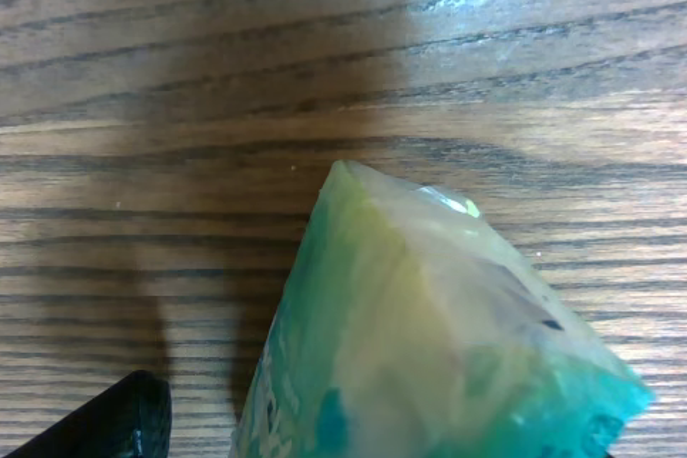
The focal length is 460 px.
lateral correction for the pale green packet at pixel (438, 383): right
